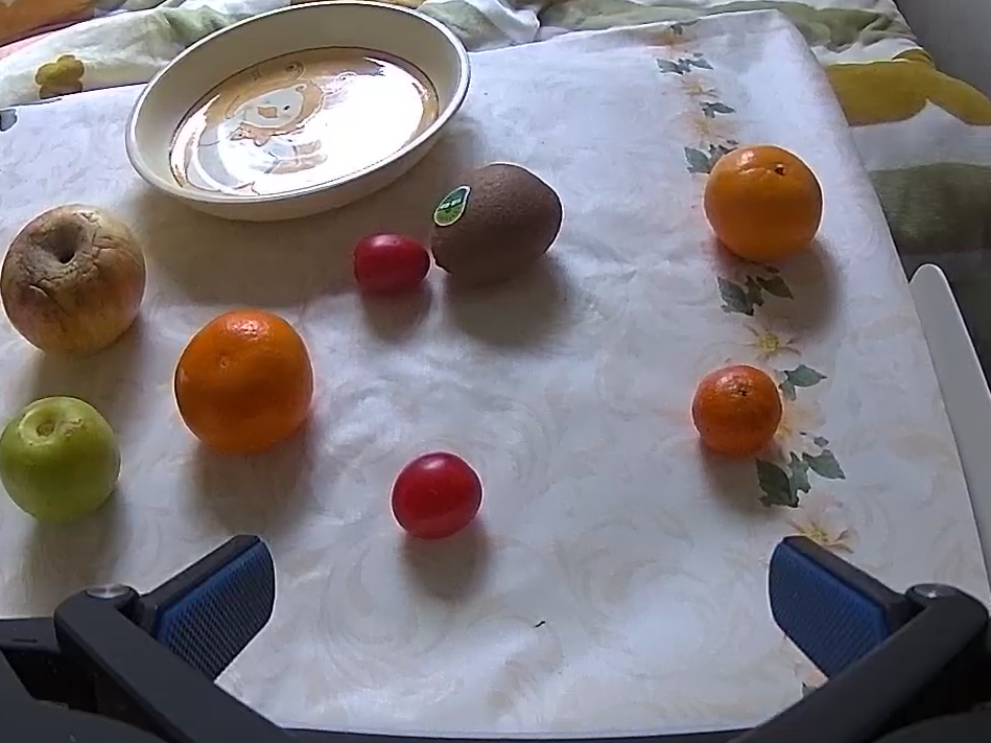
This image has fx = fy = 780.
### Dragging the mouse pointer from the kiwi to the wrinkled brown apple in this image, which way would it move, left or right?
left

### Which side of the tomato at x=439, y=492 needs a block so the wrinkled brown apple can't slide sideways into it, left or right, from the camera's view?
left

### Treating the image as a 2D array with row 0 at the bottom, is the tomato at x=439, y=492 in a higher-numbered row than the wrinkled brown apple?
no

